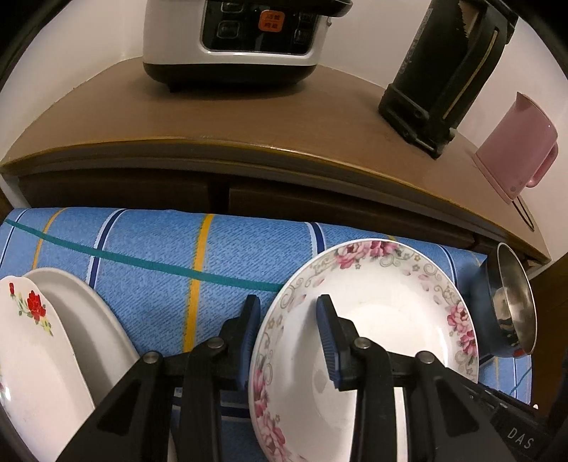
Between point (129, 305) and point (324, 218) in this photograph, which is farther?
point (324, 218)

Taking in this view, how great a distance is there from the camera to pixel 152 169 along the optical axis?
141 millimetres

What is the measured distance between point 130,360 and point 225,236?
0.323 ft

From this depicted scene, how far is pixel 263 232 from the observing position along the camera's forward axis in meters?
0.15

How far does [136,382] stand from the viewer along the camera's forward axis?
0.170 ft

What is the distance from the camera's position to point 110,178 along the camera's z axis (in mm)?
137

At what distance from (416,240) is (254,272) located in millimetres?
167

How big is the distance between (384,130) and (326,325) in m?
0.22

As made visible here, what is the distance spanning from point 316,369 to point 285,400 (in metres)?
0.03

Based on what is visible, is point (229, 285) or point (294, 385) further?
point (229, 285)

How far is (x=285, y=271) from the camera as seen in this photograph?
0.454ft

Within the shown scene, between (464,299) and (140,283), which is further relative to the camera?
(464,299)

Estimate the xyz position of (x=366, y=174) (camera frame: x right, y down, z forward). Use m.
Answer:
(0.059, -0.052, 0.149)

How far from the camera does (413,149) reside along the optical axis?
204 mm

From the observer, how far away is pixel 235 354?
73 mm

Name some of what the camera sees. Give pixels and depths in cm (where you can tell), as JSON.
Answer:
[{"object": "white plates", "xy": [53, 337]}, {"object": "floral plate", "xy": [372, 320], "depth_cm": 13.2}, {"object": "blue cloth", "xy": [159, 266], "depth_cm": 11.9}]

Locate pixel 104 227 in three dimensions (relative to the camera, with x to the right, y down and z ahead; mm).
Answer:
(-134, -12, 119)

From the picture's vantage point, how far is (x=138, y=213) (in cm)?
13.7
